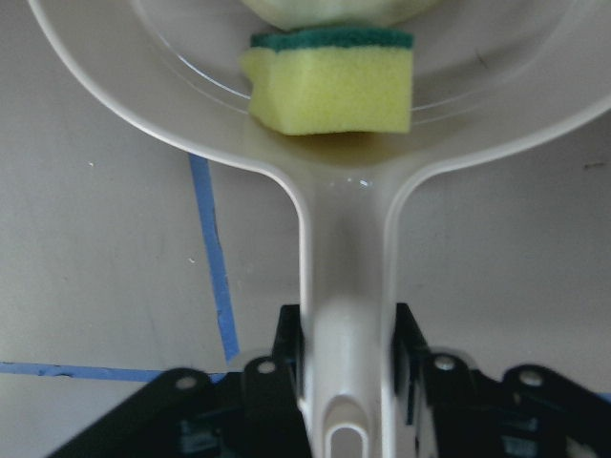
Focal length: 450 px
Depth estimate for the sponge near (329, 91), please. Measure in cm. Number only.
15.4

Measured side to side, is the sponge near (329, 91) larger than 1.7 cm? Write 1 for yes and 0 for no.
1

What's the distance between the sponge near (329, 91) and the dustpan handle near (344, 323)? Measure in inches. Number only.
3.1

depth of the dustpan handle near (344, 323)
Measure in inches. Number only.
5.9

